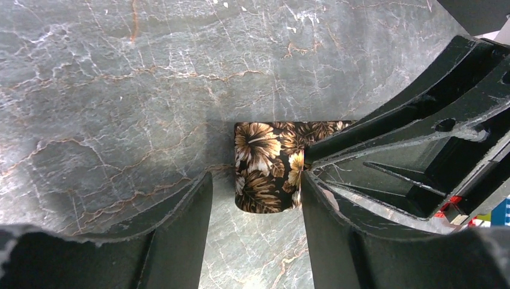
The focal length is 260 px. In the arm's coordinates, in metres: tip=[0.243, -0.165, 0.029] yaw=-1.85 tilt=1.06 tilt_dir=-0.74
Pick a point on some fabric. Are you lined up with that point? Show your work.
Fabric: pixel (271, 142)
Spot straight below the gripper: (255, 177)
Offset right in the image ~ -0.003 m
Offset up in the image ~ 0.020 m
Image right, in the arm's axes = (cos(yaw), sin(yaw)) = (cos(-1.85), sin(-1.85)) = (-0.276, -0.961)
Image up, in the arm's axes = (-sin(yaw), cos(yaw)) = (0.961, -0.276)
Move = offset right * image right + offset up * image up = -0.003 * (-0.276, -0.961) + 0.020 * (0.961, -0.276) = (0.020, -0.003) m
Goal = tip + move = (0.243, -0.165) + (0.020, -0.003) = (0.263, -0.168) m
Length of the move = sqrt(0.020**2 + (-0.003)**2) = 0.02022 m
Lined up (within 0.02 m)? 0.02022 >= 0.02, so no
